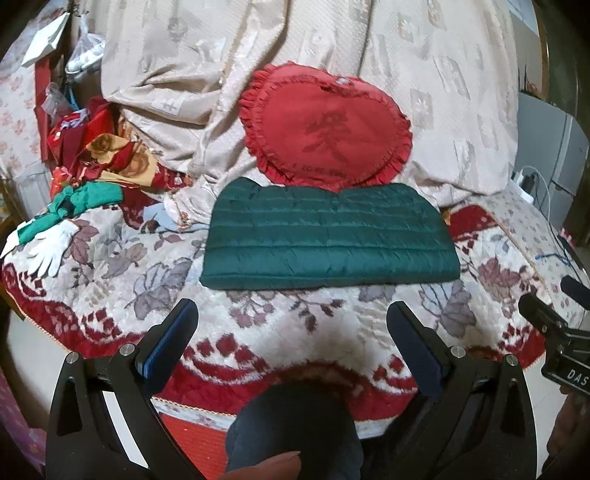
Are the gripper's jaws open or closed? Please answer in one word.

Open

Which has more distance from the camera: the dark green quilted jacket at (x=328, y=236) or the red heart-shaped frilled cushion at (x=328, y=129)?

the red heart-shaped frilled cushion

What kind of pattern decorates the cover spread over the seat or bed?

It has a pattern of flowers and leaves.

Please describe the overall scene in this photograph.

A folded dark green quilted item lies on a patterned cover in red and cream, with a frilled red cushion behind it. Pale fabric is draped across the back, and assorted cloth items, including a white glove, are piled on the left. Black gripper parts and part of a person are visible in the foreground.

